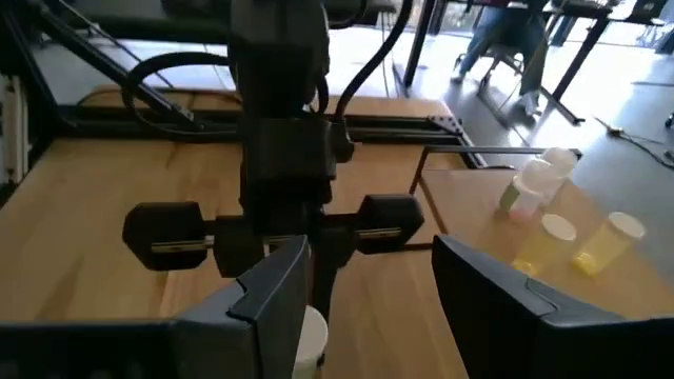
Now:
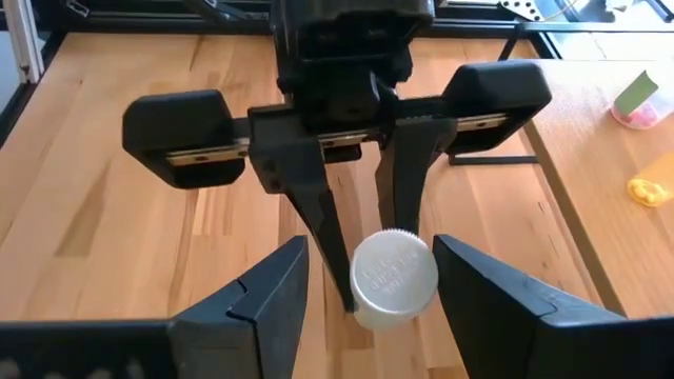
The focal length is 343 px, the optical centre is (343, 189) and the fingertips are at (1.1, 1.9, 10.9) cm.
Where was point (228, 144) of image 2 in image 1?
[197, 239]
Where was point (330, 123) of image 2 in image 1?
[271, 230]
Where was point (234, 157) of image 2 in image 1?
[200, 248]
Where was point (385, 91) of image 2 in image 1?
[314, 210]
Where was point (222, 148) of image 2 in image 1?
[193, 242]
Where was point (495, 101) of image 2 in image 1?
[388, 220]
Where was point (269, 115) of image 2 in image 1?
[229, 222]
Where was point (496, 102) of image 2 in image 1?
[388, 221]
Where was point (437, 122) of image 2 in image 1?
[348, 232]
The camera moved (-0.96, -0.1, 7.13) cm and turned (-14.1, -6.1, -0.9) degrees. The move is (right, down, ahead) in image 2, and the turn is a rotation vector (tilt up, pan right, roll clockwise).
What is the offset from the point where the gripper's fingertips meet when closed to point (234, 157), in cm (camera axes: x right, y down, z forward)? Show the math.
Match in image 1: (200, 248)
Lens distortion: small, but the shift is too small to rely on once the turn is undone
Estimated depth: about 16.7 cm
Right of the camera = (x - centre x) * depth / focal length = (234 - 343) * 16.7 / 343 = -5.3 cm
Down from the camera = (y - centre y) * depth / focal length = (157 - 189) * 16.7 / 343 = -1.6 cm
Offset = (right, down, depth) - fingertips = (-5.3, -1.6, 16.7) - (1.1, 1.9, 10.9) = (-6.4, -3.5, 5.8) cm
If I closed now, would that point be between the fingertips? no
